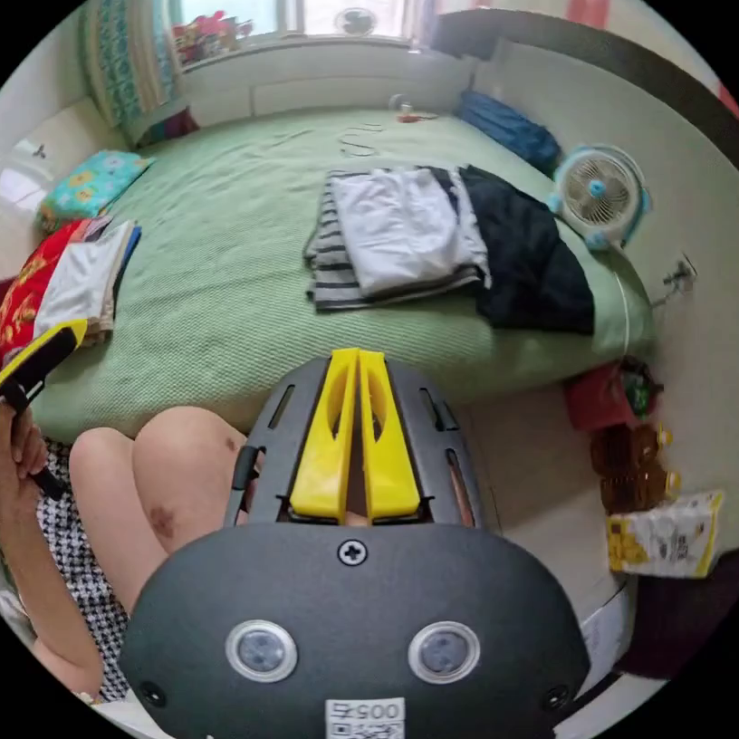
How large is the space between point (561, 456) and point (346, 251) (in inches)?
38.94

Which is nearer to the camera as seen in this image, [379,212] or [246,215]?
[379,212]

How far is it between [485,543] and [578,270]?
574 mm

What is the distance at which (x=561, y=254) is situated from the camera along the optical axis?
39.5 centimetres

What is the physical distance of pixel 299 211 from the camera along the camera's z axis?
458mm

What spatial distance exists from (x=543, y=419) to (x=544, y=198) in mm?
760

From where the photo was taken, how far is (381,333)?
35.6 centimetres

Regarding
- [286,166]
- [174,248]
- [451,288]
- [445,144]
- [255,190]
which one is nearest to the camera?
[451,288]

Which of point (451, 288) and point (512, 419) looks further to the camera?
point (512, 419)

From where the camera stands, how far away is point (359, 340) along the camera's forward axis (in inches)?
13.90

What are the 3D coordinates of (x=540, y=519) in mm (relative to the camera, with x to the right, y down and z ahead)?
(589, 518, 670)

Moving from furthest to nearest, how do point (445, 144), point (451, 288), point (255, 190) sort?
point (445, 144) > point (255, 190) > point (451, 288)

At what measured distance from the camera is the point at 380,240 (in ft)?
1.23

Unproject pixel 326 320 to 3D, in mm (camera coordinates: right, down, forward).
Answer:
(-63, -72, 361)

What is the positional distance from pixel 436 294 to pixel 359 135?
82.2cm

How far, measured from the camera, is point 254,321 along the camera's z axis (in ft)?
1.18

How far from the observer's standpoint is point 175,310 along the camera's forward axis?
363mm

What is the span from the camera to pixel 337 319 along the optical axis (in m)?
0.36

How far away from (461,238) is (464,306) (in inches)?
4.22

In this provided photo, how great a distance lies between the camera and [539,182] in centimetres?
63.3

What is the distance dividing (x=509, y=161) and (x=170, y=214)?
3.804ft

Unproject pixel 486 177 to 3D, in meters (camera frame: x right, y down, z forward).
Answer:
(0.257, -0.410, 0.417)

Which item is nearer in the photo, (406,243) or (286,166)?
(406,243)
